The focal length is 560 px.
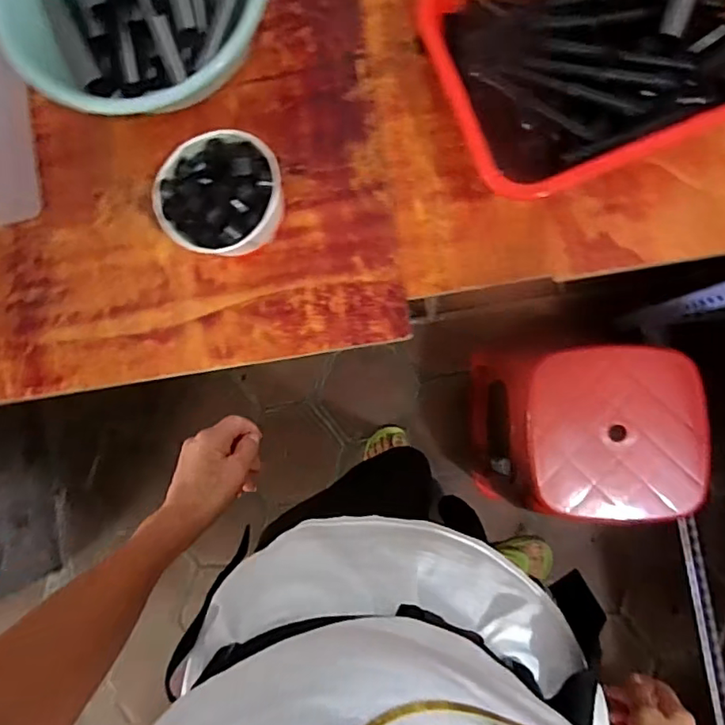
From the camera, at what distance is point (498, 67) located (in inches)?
21.47

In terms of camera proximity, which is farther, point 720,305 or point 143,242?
point 720,305

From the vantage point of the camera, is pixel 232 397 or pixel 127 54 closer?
pixel 127 54

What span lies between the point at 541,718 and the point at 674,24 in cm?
60.8

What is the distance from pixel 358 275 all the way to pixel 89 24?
1.292 feet

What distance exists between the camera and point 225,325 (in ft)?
2.11

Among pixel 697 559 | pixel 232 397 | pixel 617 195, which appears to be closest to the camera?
pixel 617 195

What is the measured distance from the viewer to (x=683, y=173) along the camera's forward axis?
0.59 metres

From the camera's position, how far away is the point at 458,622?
361 millimetres

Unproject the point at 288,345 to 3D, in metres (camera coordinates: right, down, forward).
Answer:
(-0.082, -0.021, 0.628)

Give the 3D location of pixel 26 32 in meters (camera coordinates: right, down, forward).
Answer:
(-0.367, -0.364, 0.614)

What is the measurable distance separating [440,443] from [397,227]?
744 mm

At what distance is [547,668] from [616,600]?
99.3cm

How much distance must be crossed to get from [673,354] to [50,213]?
87.1cm

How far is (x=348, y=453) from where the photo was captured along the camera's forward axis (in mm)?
1289

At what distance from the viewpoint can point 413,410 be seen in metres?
1.27

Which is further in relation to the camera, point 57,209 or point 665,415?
point 665,415

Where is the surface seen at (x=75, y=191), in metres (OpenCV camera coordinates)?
(-0.341, -0.207, 0.670)

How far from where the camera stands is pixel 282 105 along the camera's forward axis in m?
0.65

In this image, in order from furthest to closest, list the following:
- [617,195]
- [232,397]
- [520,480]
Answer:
[232,397] > [520,480] > [617,195]

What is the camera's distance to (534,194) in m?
0.53

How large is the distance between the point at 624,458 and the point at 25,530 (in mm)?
1260

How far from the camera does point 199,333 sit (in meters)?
0.65
